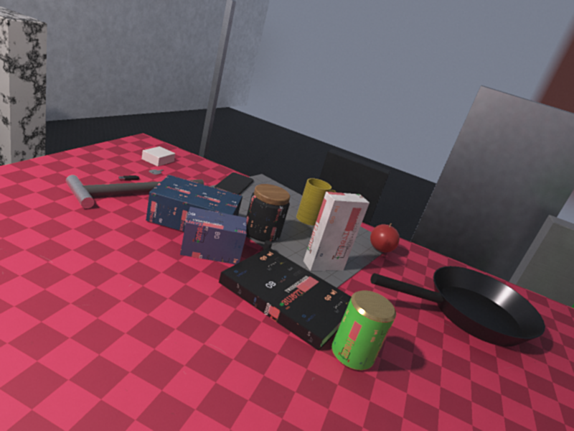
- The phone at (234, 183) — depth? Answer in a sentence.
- Relative to the camera, the phone at (234, 183) sits at a depth of 47.1in.
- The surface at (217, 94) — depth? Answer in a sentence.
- Relative to the camera, the surface at (217, 94) sits at a depth of 97.9in.
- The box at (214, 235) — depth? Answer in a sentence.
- Relative to the camera, the box at (214, 235) sits at a depth of 32.4in.
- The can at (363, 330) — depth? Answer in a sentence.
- Relative to the camera, the can at (363, 330) sits at a depth of 25.4in.
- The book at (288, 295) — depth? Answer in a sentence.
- Relative to the camera, the book at (288, 295) sits at a depth of 30.3in.
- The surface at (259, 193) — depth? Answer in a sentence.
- Relative to the camera, the surface at (259, 193) sits at a depth of 36.3in.
